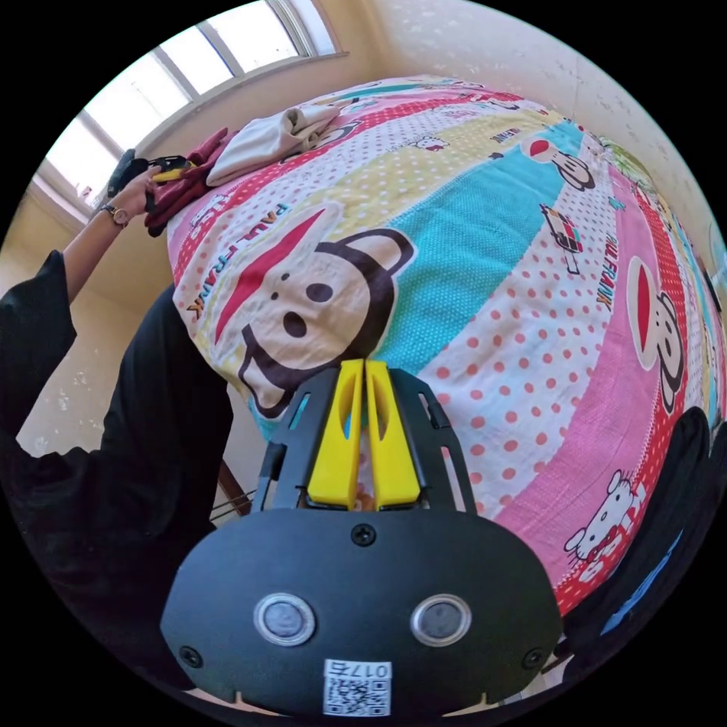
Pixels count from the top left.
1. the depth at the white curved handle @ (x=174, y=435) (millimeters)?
Not found.
2. At which pixel can you see the bedspread, and how far away, in millimeters?
(x=485, y=248), 137 millimeters
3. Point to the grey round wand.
Not in frame.
